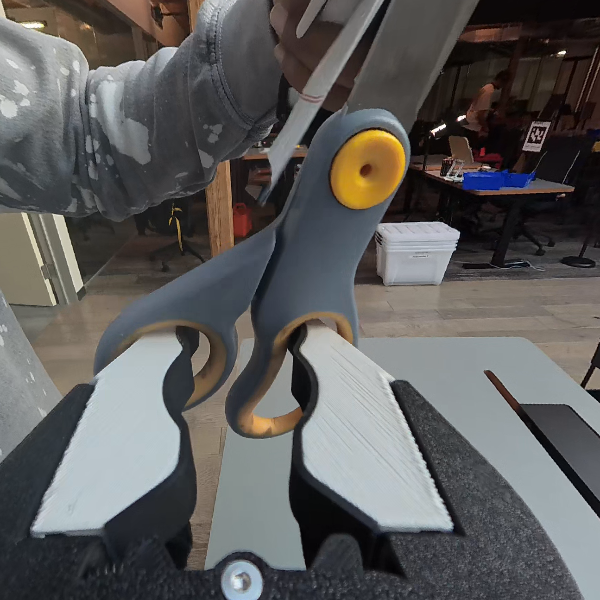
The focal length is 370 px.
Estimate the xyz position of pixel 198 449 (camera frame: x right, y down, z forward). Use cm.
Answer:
(-46.9, 68.0, 156.3)

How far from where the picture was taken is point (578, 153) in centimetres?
396.9

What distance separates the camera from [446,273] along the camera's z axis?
360.2cm

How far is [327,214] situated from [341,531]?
0.07m

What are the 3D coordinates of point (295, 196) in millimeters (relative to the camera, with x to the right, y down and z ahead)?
(-3, -26, 101)

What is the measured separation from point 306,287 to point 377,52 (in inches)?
2.25

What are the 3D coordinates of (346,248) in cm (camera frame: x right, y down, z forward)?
(1.1, -1.3, 10.5)

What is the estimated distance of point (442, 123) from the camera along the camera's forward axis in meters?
4.05

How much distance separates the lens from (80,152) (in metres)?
0.32

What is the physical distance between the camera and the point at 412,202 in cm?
523.3

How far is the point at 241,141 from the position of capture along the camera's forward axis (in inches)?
11.99

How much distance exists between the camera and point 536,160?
4405 mm

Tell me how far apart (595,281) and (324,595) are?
4.17 meters

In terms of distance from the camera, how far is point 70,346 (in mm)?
2282

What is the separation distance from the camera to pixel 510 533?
6.4 centimetres
